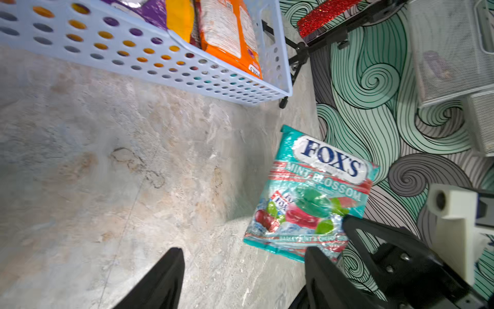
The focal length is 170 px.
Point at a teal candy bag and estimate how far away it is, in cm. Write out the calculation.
Pixel: (318, 186)
Endpoints: (292, 258), (331, 146)
Apparent size = √((331 - 292)² + (258 - 146)²) = 119 px
Physical size ≈ 14.7 cm
Distance from the camera = focal length · physical size / apparent size = 170 · 14.7 / 119 = 21.0 cm
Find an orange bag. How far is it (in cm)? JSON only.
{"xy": [225, 22], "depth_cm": 23.0}
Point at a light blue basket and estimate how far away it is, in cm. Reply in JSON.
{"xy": [42, 32], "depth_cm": 11.2}
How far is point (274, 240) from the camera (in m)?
0.223
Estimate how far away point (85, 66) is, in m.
0.154
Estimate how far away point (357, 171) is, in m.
0.229
